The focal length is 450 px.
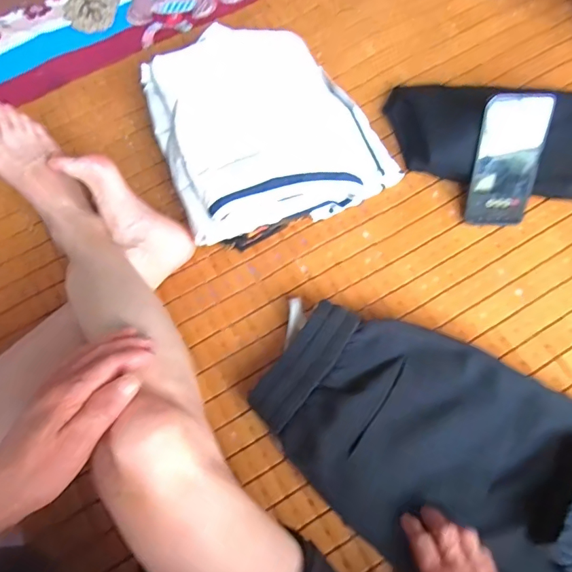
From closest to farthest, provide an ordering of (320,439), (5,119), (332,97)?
(320,439)
(5,119)
(332,97)

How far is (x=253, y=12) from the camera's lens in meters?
0.77

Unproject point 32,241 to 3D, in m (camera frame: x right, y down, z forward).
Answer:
(-0.359, -0.063, 0.639)

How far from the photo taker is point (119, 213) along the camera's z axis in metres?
0.56

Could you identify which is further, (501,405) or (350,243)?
(350,243)

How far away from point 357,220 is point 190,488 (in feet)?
1.43

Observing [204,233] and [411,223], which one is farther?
[411,223]

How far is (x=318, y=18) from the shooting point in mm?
766

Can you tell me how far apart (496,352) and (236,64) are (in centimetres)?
51.6

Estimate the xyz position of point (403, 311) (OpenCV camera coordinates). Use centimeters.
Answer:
(15.2, 3.3, 58.4)

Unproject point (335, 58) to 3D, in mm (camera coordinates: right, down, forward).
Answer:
(82, -373, 738)

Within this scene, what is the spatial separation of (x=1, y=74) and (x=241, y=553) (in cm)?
82.1

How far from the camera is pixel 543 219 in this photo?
0.62 metres

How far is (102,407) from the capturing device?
0.30 m

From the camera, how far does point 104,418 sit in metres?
0.30

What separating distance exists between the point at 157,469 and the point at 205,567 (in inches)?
2.85

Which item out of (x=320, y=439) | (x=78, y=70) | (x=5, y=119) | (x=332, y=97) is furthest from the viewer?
(x=78, y=70)

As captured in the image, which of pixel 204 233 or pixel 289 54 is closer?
pixel 204 233

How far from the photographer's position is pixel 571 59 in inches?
28.42

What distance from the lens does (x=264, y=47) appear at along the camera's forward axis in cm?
64.4

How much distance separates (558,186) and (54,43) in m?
0.82

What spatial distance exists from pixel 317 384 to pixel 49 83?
661 mm

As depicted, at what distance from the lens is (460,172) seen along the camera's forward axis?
582 mm
